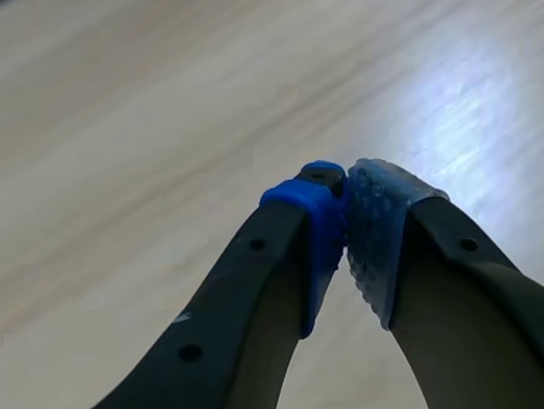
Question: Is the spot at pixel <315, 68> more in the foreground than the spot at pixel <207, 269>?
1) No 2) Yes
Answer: 1

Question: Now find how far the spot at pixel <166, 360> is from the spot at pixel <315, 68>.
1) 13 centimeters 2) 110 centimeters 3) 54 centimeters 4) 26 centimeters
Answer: 4

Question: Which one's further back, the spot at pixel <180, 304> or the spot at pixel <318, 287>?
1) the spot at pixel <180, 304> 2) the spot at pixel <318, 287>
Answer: 1

